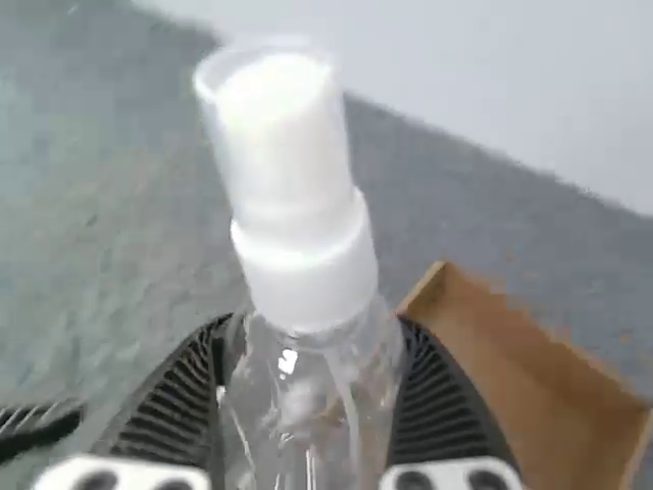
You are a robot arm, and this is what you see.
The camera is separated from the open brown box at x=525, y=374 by 35cm.
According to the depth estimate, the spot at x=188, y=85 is 52cm from the camera.
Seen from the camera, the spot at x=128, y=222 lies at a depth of 40cm.
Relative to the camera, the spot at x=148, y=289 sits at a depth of 36cm.
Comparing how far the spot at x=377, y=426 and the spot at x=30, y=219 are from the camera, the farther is the spot at x=30, y=219.
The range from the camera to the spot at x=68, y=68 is 52cm.
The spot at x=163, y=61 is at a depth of 54cm.
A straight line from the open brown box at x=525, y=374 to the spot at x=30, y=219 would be 42cm long.
